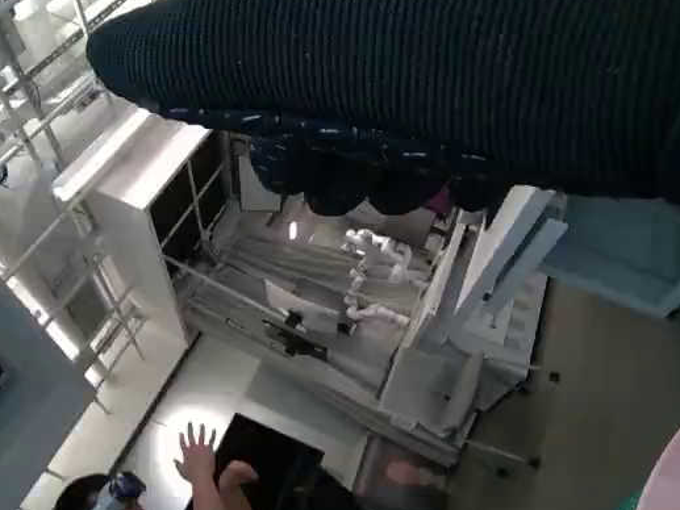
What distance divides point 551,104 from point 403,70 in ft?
0.063

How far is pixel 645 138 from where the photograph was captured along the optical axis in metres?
0.062

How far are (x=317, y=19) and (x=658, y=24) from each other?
0.041 m

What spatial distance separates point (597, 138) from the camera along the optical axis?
2.53 inches

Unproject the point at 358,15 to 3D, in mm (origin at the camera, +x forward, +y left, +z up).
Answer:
(71, -2, 32)

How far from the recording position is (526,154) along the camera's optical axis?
70mm

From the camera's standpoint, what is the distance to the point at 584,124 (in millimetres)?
64

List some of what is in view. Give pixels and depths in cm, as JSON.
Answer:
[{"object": "glove", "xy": [467, 69], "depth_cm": 6.8}]

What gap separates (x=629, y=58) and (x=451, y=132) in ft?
0.071

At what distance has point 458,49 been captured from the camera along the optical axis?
6.7 cm

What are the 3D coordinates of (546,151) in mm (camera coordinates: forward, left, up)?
(69, -27, 13)

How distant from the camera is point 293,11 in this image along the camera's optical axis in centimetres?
7.4

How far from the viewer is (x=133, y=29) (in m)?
0.085

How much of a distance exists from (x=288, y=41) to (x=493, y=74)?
0.095 ft

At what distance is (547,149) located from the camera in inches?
2.69
